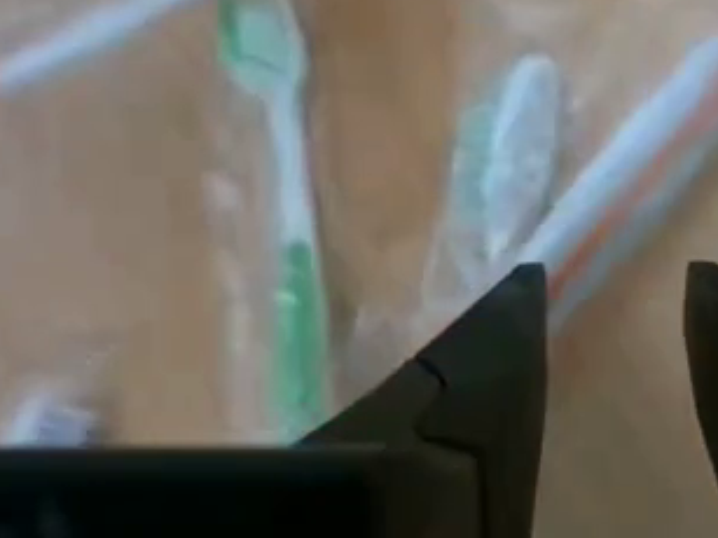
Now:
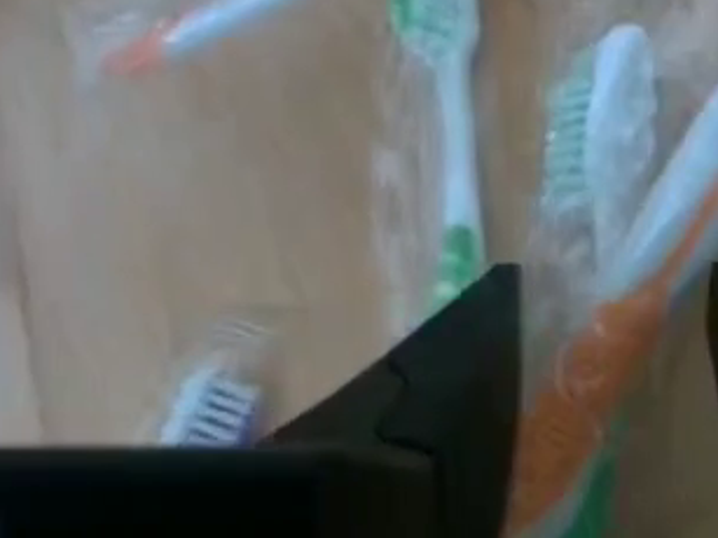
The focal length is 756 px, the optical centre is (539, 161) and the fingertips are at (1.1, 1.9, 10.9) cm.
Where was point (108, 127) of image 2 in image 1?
out of view
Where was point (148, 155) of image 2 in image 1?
out of view
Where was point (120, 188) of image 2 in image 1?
out of view
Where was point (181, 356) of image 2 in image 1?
[10, 386]
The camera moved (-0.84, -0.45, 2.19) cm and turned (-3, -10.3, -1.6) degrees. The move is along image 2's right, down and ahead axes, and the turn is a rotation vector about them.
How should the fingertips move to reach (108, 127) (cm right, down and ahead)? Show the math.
In image 1: out of view, so can't triangulate
Estimated depth ≈ 20.8 cm
Right of the camera ≈ -12.0 cm
Down from the camera ≈ -1.0 cm
Offset = (right, down, depth) - fingertips = (-12.0, -1.0, 20.8) - (1.1, 1.9, 10.9) = (-13.1, -2.9, 9.9) cm
Between the fingers? no
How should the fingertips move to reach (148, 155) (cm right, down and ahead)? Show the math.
In image 1: out of view, so can't triangulate
Estimated depth ≈ 19.6 cm
Right of the camera = (x - centre x) · depth / focal length = (148 - 539) · 19.6 / 756 = -10.1 cm
Down from the camera = (y - centre y) · depth / focal length = (155 - 161) · 19.6 / 756 = -0.2 cm
Offset = (right, down, depth) - fingertips = (-10.1, -0.2, 19.6) - (1.1, 1.9, 10.9) = (-11.2, -2.1, 8.7) cm
Between the fingers? no
